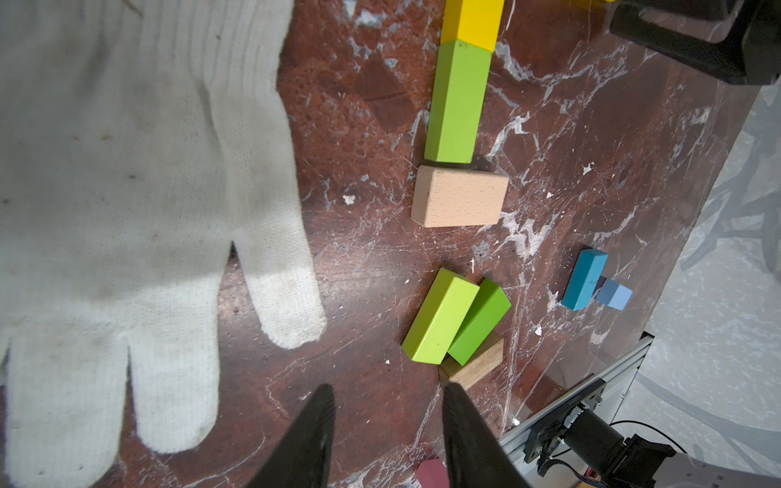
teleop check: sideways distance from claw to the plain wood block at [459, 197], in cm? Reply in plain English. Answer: From here, 4.0 centimetres to the right.
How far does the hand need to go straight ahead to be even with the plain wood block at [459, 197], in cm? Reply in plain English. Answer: Around 8.5 centimetres forward.
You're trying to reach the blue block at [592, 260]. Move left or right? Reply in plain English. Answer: Going by the photo, right.
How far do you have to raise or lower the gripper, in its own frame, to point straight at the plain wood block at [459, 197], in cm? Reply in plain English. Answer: A correction of 4.0 centimetres up.
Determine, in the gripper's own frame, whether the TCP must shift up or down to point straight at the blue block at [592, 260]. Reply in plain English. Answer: It's down.
